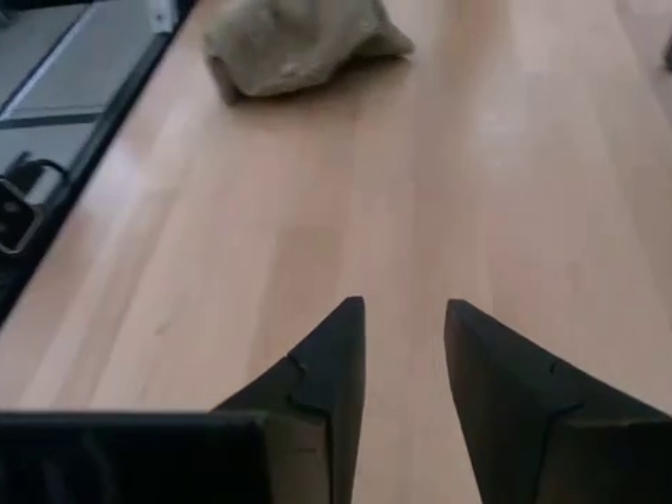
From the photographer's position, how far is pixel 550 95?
1.164ft

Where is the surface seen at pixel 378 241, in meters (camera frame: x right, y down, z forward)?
(0.029, -0.007, 0.301)

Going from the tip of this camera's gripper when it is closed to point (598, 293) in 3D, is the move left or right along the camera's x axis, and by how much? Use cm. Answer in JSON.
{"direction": "right", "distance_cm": 13.3}

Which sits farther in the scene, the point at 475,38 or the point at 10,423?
the point at 475,38

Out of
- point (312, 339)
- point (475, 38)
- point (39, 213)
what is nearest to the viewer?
point (312, 339)

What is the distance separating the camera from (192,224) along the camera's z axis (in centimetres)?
34.4

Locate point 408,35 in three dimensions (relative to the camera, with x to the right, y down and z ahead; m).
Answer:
(0.073, -0.218, 0.448)

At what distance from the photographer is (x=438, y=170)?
32.9 centimetres

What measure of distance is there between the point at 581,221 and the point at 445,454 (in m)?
0.169

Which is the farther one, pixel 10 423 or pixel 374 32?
pixel 374 32

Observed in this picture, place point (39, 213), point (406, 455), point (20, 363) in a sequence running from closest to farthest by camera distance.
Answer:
point (406, 455)
point (20, 363)
point (39, 213)

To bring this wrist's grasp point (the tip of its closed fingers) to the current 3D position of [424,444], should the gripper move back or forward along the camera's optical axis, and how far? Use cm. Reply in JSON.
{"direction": "forward", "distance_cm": 11.2}

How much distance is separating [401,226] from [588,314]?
12.6cm

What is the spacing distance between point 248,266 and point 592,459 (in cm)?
27.7

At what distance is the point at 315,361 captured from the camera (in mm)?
73

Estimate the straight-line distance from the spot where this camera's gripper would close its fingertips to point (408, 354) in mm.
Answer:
149

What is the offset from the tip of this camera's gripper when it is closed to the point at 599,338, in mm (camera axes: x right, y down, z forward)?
(125, 28, 125)

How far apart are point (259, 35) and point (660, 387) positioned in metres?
0.387

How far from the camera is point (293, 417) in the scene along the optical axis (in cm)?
5.6

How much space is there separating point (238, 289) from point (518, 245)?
18.2cm

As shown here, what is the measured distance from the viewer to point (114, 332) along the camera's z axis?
29.9 cm

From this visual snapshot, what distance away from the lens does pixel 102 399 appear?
271 mm

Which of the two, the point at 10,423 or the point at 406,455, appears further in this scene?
the point at 406,455

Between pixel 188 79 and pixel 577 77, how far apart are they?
375 mm

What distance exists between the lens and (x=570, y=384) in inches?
2.47

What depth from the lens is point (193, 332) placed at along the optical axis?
0.287m

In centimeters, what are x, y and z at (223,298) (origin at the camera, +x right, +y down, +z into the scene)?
(-7.3, 3.0, 29.8)
